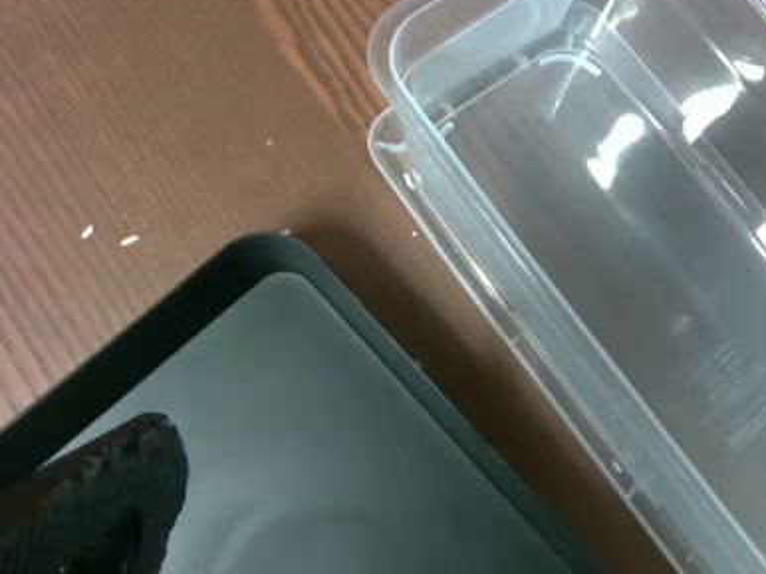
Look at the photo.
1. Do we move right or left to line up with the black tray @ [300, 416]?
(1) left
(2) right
1
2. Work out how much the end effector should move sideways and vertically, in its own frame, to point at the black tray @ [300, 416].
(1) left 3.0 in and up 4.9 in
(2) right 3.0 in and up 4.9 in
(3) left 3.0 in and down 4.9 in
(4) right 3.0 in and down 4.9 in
3
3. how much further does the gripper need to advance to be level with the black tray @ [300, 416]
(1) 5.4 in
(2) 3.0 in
1
